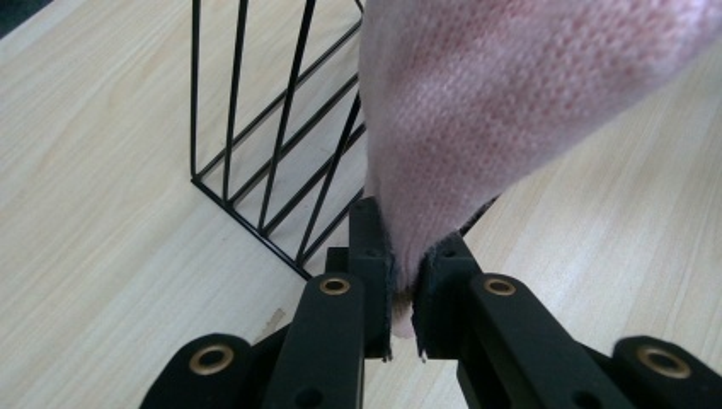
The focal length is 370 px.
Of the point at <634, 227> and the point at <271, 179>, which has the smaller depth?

the point at <271, 179>

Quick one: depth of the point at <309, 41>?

12.0 inches

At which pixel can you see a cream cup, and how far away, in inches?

not in view

